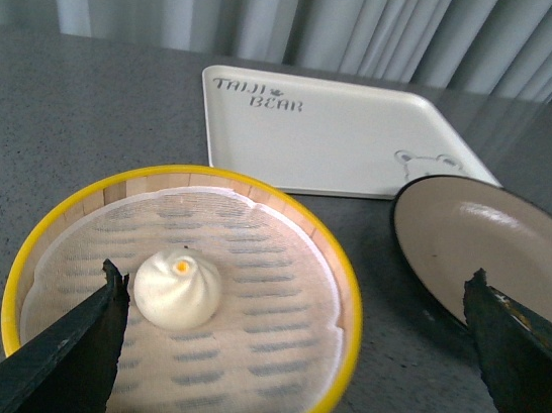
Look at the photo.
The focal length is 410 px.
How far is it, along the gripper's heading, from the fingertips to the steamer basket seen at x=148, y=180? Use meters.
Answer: Close to 0.210 meters.
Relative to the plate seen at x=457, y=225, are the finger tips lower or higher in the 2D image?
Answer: In the 2D image, the finger tips appear lower than the plate seen at x=457, y=225.
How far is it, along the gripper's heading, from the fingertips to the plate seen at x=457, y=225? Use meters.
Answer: Close to 0.279 meters.
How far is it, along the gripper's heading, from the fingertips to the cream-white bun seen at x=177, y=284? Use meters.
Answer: Close to 0.116 meters.
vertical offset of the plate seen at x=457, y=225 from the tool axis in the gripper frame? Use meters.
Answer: The TCP, moving up or down in the gripper frame to center on the plate seen at x=457, y=225, needs to go 0.157 meters down.
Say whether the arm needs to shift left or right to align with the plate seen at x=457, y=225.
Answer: Right, I think.
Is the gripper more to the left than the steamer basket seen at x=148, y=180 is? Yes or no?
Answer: no
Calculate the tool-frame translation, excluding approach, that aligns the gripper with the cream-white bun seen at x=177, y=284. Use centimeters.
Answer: It's 5.7 centimeters to the left and 9.6 centimeters down in the gripper's frame.
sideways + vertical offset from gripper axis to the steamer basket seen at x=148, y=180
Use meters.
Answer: The alignment correction needed for the steamer basket seen at x=148, y=180 in the gripper's frame is 0.094 meters to the left and 0.070 meters down.
